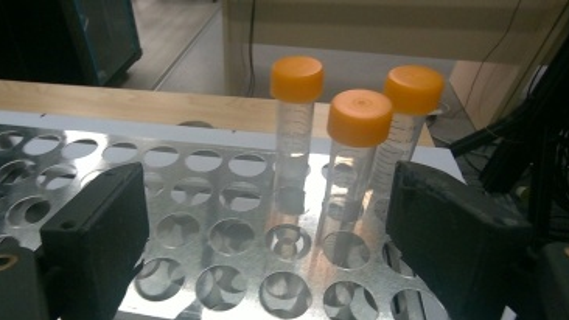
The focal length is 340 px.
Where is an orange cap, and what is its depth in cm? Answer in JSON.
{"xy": [361, 107], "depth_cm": 11.3}
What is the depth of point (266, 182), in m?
0.17
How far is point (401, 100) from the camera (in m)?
0.13
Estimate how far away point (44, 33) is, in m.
1.25
